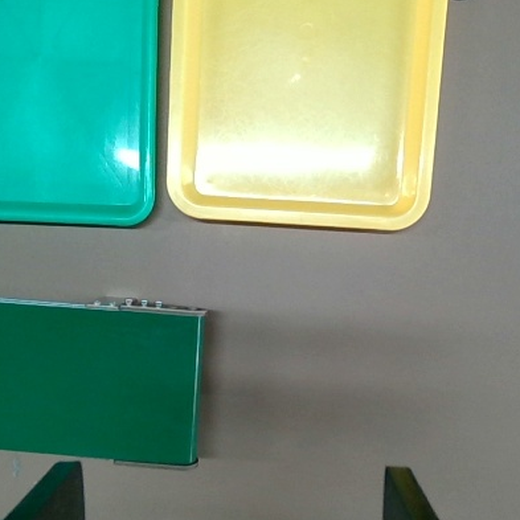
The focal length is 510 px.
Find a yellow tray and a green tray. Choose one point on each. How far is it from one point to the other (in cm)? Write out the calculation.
Yellow tray: at (304, 97), depth ≈ 52.6 cm
Green tray: at (32, 65), depth ≈ 52.8 cm
Gap in the image plane ≈ 28.5 cm
Depth gap = 52.8 - 52.6 = 0.2 cm
Distance = sqrt(gap in the image plane^2 + depth gap^2) = sqrt(28.5^2 + 0.2^2) = 28.5 cm
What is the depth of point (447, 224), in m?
0.538
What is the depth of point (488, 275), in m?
0.543
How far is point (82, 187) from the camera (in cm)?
54.1
